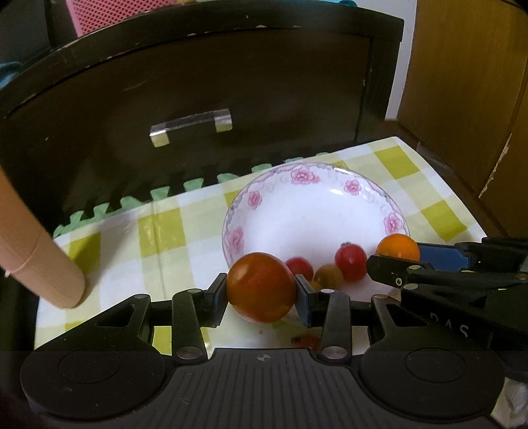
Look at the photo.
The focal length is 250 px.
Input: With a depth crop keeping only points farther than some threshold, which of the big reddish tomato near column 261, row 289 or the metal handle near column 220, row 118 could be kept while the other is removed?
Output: The metal handle.
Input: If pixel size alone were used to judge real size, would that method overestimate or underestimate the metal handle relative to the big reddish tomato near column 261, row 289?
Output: Underestimate.
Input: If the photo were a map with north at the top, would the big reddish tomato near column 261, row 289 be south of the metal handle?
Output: Yes.
